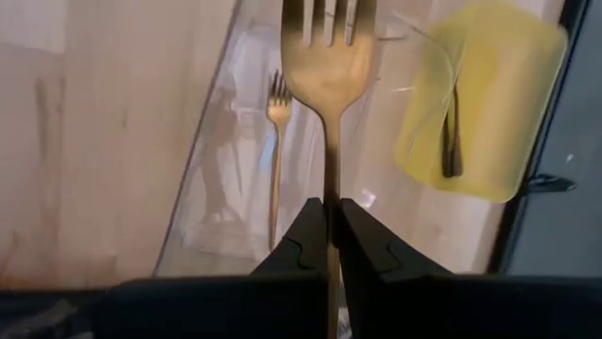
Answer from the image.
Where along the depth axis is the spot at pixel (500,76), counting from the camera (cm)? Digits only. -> 37.3
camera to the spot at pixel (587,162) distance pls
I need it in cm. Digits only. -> 44.9
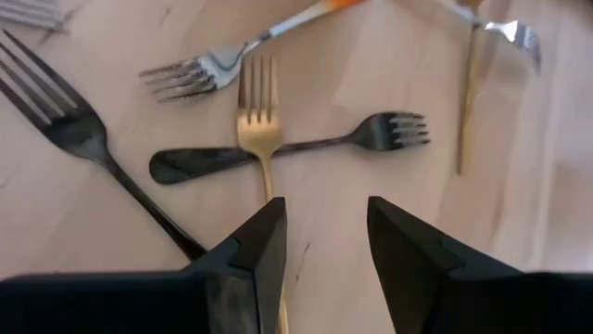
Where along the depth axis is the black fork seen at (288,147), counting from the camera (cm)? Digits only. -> 17.5
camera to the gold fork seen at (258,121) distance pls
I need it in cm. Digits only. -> 17.3
